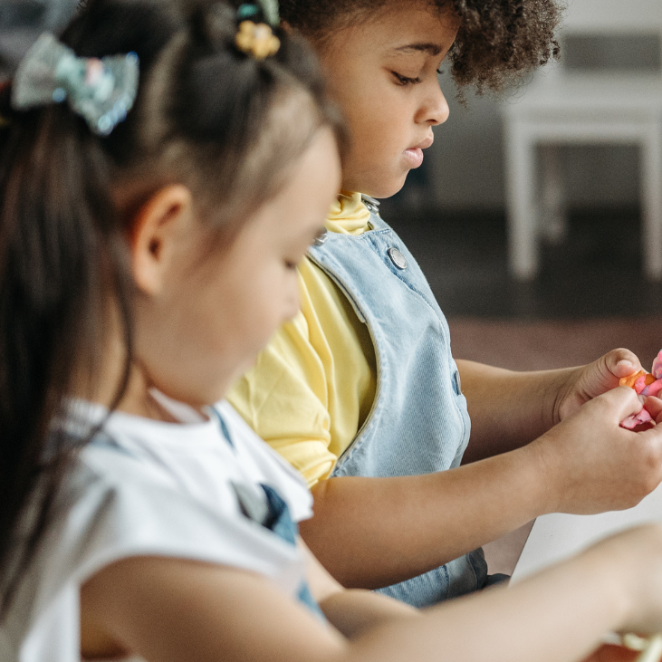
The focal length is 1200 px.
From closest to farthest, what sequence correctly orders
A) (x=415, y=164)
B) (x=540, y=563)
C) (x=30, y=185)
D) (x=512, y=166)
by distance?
(x=30, y=185), (x=540, y=563), (x=415, y=164), (x=512, y=166)

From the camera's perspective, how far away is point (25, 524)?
1.81 feet

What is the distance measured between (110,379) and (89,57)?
15cm

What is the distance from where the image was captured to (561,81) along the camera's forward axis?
3.18 metres

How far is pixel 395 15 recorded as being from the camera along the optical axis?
2.69 feet

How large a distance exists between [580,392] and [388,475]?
7.4 inches

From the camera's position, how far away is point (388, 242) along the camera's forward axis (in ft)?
3.12

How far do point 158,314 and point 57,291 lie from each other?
57 mm

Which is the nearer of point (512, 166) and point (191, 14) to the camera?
point (191, 14)

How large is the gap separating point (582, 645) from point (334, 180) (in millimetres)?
254

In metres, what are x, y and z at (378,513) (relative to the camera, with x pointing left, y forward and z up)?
(-0.03, 0.79, -0.12)

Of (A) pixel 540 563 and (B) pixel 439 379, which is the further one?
(B) pixel 439 379

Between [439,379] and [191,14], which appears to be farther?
[439,379]

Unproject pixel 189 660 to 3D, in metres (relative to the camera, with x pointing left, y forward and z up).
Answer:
(0.06, 0.53, -0.14)

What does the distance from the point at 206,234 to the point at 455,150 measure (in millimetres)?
3122

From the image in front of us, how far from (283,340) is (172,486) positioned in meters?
0.23

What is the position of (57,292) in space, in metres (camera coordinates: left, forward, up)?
(0.12, 0.54, 0.02)

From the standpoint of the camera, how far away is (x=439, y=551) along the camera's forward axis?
793 millimetres

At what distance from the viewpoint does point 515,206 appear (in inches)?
119

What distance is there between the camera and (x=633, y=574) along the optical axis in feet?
1.85

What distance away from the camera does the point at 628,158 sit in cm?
349

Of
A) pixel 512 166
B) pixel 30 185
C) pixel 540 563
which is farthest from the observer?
pixel 512 166

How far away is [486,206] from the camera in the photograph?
3667 millimetres
